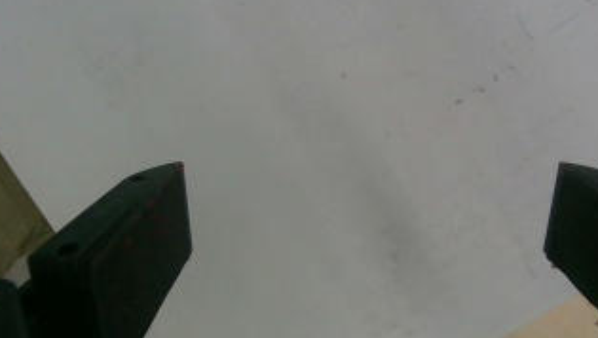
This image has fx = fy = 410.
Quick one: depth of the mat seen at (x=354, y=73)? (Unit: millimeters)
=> 195 mm
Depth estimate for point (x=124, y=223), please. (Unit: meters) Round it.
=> 0.07 m
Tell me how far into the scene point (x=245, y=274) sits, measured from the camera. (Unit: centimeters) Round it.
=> 21 cm
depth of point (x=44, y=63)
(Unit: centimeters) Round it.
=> 21 cm
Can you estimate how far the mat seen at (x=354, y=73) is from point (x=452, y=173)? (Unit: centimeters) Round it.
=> 7 cm
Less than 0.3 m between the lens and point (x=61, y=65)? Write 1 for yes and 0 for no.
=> 1
